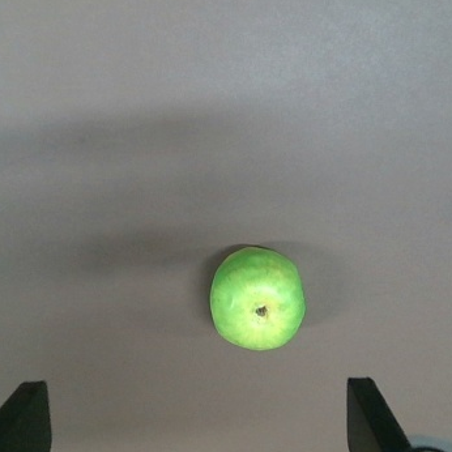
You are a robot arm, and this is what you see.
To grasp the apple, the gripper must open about three inches.
